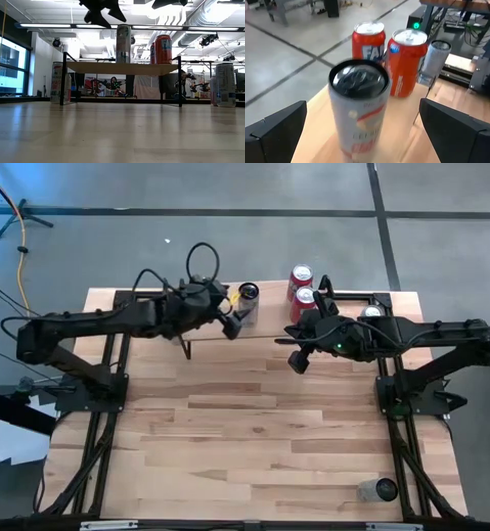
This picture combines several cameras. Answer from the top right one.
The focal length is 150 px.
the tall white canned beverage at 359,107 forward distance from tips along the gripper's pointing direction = 9 mm
